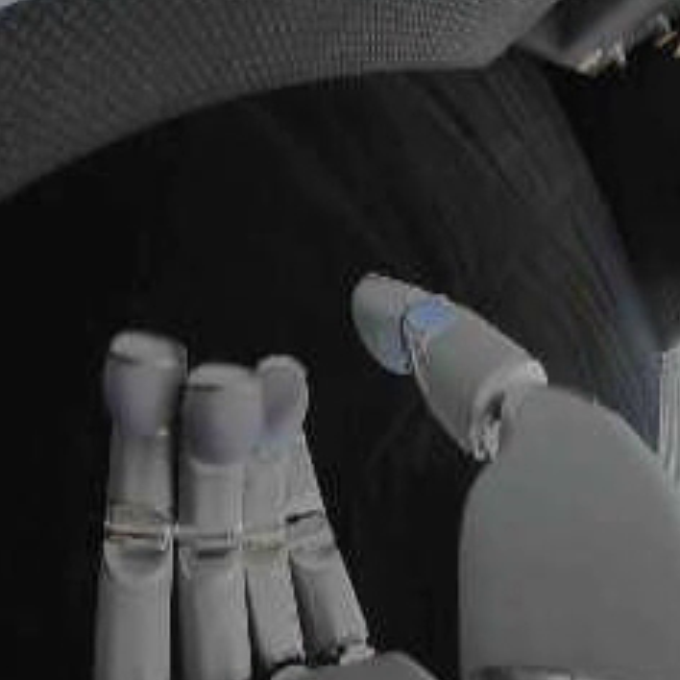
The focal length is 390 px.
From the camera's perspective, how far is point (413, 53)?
0.47 meters

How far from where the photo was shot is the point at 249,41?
0.27m

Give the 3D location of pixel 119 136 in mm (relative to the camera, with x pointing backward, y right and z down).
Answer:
(-250, -158, -122)

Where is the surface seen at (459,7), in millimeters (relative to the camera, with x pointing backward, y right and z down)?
(-416, 136, -337)

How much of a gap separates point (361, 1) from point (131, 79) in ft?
0.67

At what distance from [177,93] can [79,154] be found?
0.252ft

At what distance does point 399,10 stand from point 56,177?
0.33 meters

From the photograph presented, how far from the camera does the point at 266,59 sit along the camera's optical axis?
301 mm

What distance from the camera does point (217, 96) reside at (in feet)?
0.98

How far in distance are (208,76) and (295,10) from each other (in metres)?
0.08

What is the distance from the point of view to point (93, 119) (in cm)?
21.6

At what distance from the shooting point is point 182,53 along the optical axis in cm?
23.0

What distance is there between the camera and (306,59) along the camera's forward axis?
1.111 feet

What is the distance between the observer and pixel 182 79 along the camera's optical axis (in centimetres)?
25.2

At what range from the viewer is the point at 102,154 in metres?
0.25

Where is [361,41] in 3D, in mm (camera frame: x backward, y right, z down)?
(-373, 18, -251)

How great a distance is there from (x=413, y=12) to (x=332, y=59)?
102mm
